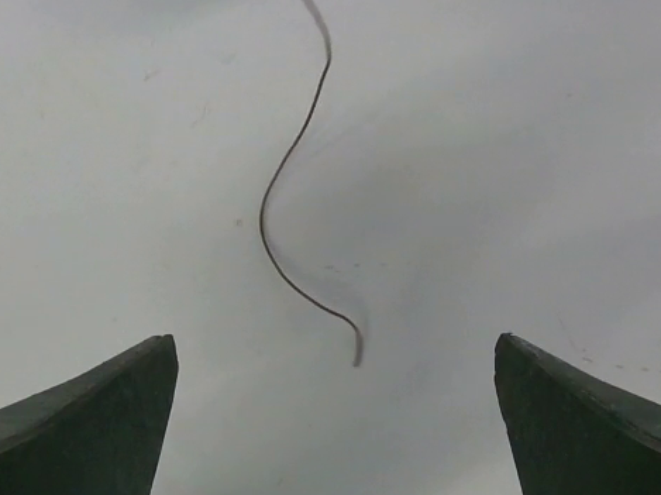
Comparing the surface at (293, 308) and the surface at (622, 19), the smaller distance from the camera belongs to the surface at (293, 308).
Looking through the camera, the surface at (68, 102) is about thirty-three centimetres away.
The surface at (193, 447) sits twenty-nine centimetres from the camera.
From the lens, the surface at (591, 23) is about thirty-six centimetres away.
